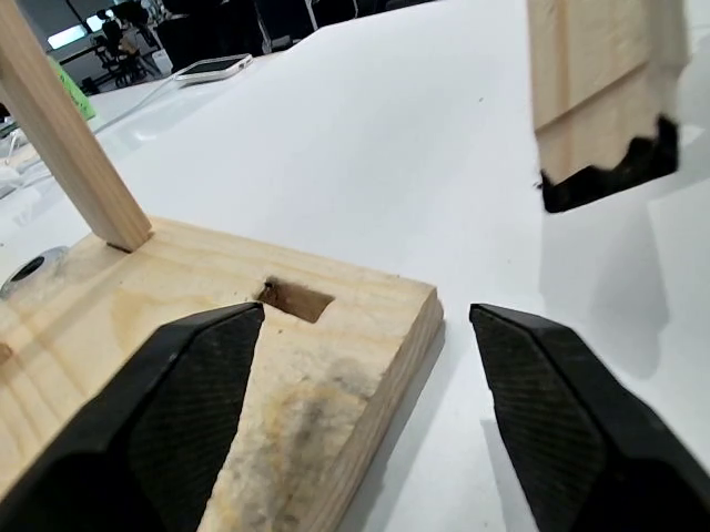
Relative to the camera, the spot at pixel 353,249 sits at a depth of 18.9 cm.
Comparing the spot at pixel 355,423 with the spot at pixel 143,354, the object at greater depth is the spot at pixel 355,423.
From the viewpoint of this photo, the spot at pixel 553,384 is 6.0 cm away.
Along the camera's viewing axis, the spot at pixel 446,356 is 12.9 cm out.
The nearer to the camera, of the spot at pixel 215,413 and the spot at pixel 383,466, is the spot at pixel 215,413.
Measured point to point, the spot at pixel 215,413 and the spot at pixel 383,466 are 6.1 cm apart.
